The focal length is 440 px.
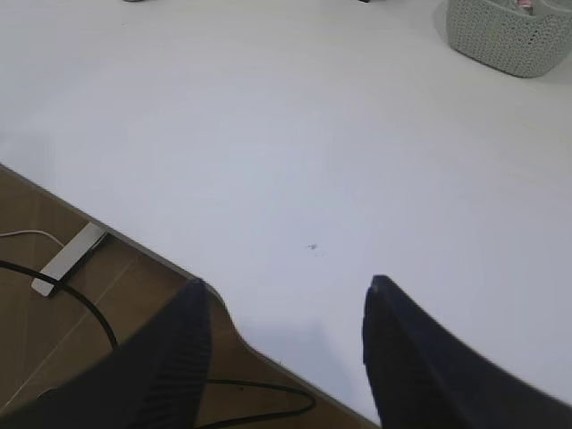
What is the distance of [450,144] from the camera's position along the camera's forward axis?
0.44 m

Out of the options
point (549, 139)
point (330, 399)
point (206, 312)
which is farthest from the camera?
point (549, 139)

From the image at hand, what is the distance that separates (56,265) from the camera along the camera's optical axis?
1171 millimetres

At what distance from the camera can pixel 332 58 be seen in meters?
0.52

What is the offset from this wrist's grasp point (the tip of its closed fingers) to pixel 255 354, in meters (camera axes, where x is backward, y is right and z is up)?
(-0.202, -0.023, -0.090)

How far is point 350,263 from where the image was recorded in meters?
0.36

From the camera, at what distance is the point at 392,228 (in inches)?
15.05

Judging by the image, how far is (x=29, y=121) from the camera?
0.46 metres

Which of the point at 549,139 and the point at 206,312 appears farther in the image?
the point at 549,139

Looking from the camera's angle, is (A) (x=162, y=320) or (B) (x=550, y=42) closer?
(A) (x=162, y=320)

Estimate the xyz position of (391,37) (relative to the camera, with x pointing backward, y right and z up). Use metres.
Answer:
(-0.547, 0.129, 0.198)

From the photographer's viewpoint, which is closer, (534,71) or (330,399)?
(330,399)

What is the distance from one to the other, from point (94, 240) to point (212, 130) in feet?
2.97

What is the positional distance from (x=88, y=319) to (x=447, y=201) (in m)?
1.01

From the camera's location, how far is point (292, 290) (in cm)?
34.9

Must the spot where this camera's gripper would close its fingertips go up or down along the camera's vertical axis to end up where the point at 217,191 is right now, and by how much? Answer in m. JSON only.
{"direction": "up", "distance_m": 0.031}

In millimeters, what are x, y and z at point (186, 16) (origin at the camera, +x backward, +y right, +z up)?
(-577, -132, 237)

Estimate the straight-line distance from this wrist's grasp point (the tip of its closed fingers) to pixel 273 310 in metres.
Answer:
0.23

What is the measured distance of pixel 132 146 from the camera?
44.2 cm

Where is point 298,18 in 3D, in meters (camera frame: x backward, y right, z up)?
(-0.574, 0.015, 0.234)

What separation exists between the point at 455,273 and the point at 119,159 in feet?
1.07

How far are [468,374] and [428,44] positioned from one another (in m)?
0.53

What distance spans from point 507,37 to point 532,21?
0.106 ft

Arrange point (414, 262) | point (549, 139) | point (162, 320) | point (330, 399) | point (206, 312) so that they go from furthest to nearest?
point (549, 139), point (414, 262), point (330, 399), point (206, 312), point (162, 320)

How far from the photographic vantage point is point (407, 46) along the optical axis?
538 mm

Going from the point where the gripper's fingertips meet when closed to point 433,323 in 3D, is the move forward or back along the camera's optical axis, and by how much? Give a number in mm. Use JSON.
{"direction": "back", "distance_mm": 29}

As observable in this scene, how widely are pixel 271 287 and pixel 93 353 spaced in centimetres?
89.0
